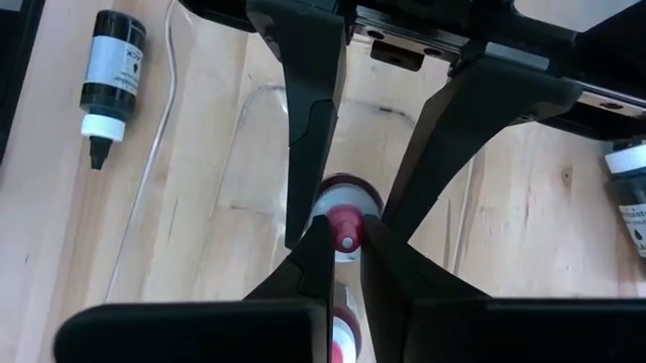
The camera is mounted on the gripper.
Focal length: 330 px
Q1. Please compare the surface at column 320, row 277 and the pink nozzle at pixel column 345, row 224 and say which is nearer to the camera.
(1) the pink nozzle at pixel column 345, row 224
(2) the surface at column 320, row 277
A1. (2)

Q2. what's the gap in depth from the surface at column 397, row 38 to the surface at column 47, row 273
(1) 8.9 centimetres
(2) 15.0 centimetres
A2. (2)

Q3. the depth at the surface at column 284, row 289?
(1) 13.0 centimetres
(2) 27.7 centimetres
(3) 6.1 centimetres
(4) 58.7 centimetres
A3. (3)

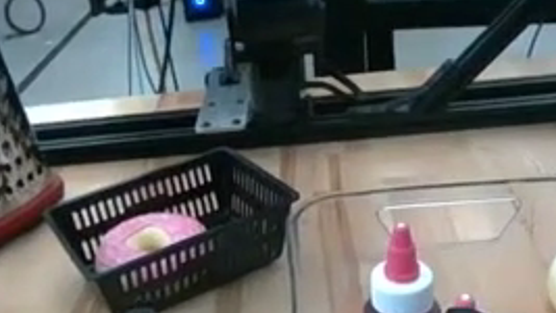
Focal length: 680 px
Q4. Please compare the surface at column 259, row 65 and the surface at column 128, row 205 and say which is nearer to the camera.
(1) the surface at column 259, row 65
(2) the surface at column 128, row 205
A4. (2)

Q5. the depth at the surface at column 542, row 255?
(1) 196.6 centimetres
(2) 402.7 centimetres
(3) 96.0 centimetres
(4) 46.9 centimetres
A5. (4)

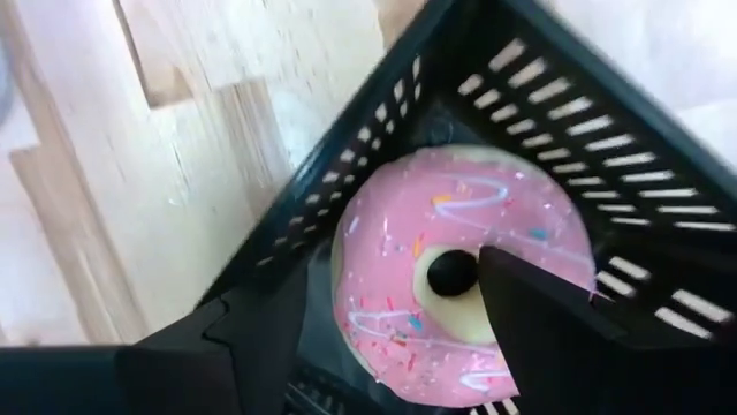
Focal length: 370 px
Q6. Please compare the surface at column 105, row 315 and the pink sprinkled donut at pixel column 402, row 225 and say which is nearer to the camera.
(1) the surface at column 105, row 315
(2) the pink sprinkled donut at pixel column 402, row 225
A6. (2)

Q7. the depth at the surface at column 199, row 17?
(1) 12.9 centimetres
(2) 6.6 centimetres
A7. (1)

